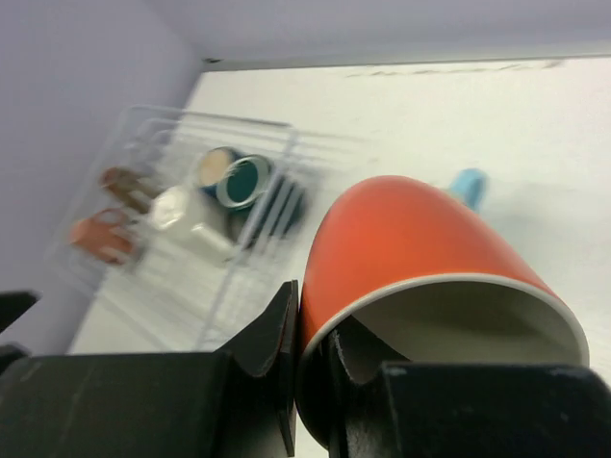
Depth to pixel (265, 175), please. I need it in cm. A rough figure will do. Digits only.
46
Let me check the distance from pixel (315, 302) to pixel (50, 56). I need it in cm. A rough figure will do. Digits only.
74
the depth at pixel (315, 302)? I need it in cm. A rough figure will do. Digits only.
11
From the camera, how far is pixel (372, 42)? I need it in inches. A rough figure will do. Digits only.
23
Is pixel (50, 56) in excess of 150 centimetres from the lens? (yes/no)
no
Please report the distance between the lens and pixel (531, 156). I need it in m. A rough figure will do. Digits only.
0.41
